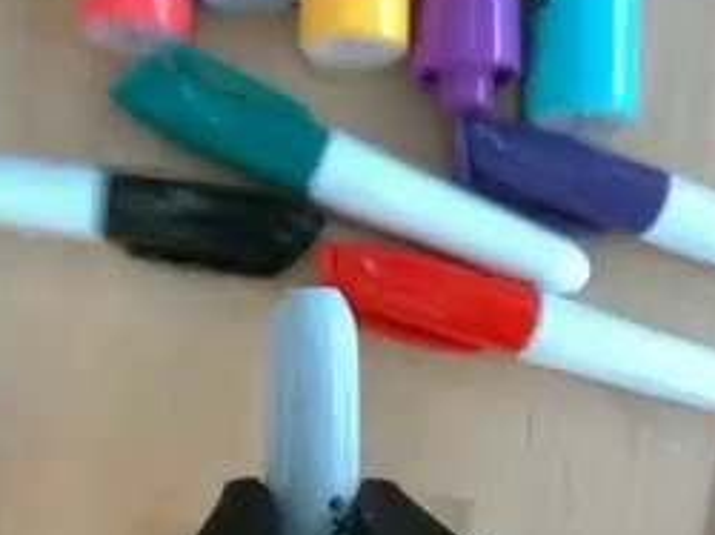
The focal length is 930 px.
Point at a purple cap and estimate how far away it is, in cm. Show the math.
Pixel: (579, 190)
Edge pixels: (457, 144), (656, 216)
Apparent size = sqrt((656 - 457)^2 + (216 - 144)^2) = 212 px
Physical size ≈ 3.6 cm
Distance = focal length * physical size / apparent size = 930 * 3.6 / 212 = 15.8 cm
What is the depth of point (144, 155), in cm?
16.3
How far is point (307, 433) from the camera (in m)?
0.102
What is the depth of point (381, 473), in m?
0.168
